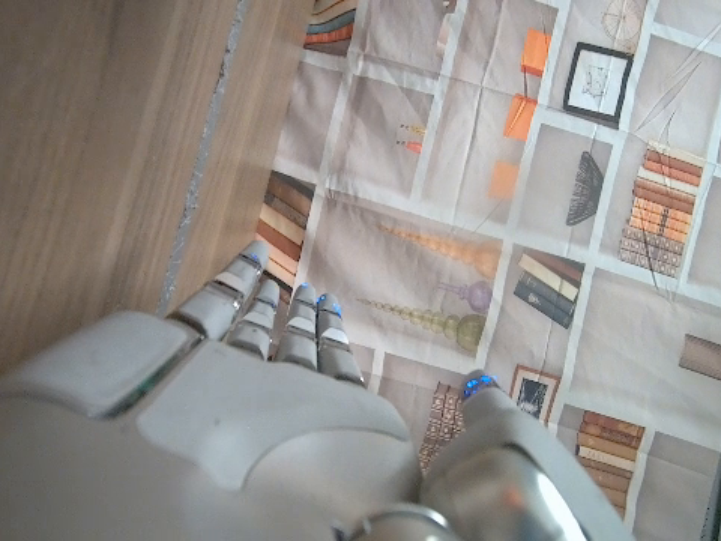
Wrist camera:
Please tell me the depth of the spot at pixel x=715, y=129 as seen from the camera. 616 millimeters or so.
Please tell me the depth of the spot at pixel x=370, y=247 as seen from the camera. 546 millimeters or so.
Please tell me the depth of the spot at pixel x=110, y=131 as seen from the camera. 152 millimeters or so.
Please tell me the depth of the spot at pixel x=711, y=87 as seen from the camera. 615 millimeters or so.
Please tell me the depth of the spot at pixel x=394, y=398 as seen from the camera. 534 millimeters or so.
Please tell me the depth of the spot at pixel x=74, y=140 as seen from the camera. 132 millimeters or so.
